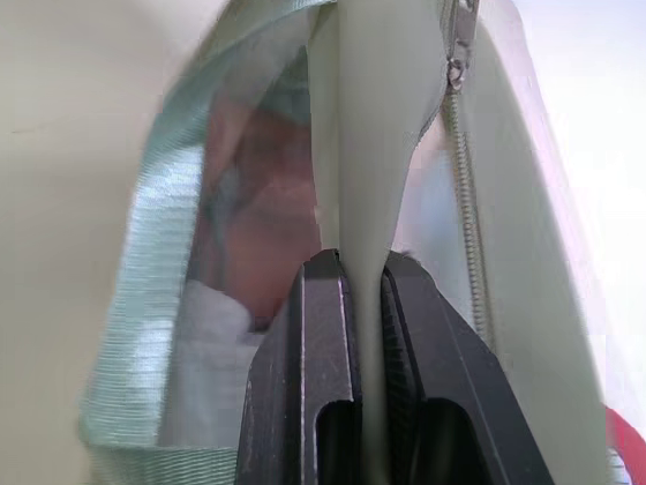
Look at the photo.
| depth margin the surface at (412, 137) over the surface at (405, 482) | 33 mm |
